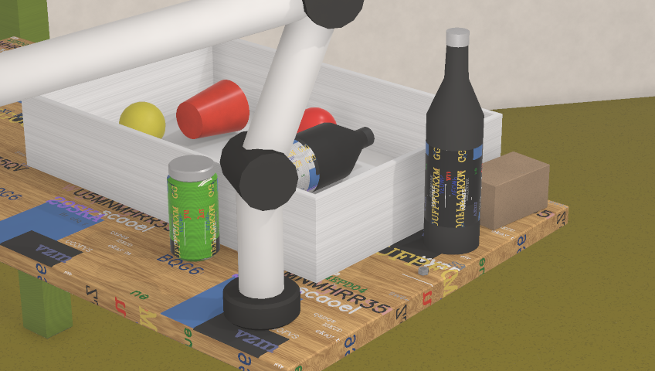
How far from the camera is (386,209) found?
2.03 metres

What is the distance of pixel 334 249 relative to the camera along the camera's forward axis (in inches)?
77.39

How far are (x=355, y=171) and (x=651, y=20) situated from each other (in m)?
2.84

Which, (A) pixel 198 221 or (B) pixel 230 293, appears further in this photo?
(A) pixel 198 221

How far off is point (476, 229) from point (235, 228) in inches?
12.75

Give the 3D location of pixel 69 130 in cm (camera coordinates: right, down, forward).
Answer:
(-37.8, -8.1, 222.0)

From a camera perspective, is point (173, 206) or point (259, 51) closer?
point (173, 206)

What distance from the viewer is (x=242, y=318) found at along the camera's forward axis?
1.83 metres

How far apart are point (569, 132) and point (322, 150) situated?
104.19 inches

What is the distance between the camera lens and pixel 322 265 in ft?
6.41

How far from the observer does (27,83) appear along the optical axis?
5.309 ft

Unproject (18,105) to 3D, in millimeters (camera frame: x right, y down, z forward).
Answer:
(-525, -136, 2567)

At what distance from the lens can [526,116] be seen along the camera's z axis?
15.876 feet

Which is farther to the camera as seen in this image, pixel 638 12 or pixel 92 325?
pixel 638 12

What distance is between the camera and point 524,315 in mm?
3610

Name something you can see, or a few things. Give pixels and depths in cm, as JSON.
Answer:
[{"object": "jar", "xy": [193, 208], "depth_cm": 197.7}, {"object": "box", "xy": [512, 189], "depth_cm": 210.1}]

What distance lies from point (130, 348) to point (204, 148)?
3.958 feet

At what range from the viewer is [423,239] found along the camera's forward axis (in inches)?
81.14
